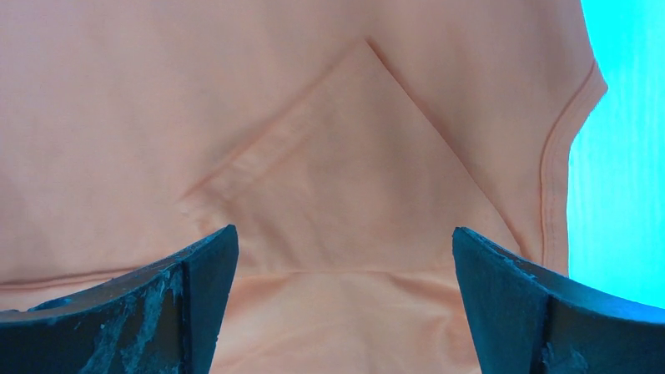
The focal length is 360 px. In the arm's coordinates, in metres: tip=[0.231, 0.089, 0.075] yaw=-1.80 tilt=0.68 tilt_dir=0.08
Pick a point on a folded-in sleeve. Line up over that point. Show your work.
Folded-in sleeve: at (350, 165)
Where the gripper would land: (372, 196)
Offset right in the image ≈ -0.013 m
Offset up in the image ≈ 0.017 m
Image right, in the arm's axes = (cos(yaw), sin(yaw)) = (cos(-1.80), sin(-1.80)) = (-0.227, -0.974)
Image up, in the arm's axes = (-sin(yaw), cos(yaw)) = (0.974, -0.227)
Move = offset right × image right + offset up × image up = -0.013 × (-0.227, -0.974) + 0.017 × (0.974, -0.227) = (0.020, 0.009) m
New position = tip + move = (0.231, 0.089) + (0.020, 0.009) = (0.251, 0.098) m
Length of the move = √(0.020² + 0.009²) = 0.022 m
Lined up before the move (within 0.02 m)? 0.022 ≥ 0.02, so no
